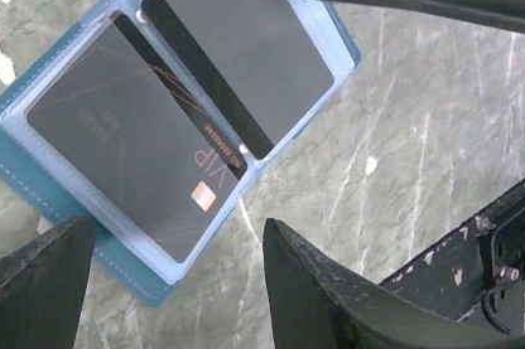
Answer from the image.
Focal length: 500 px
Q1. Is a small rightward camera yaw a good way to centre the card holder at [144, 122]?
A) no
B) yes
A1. A

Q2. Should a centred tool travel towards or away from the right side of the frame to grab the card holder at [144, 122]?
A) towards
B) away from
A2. B

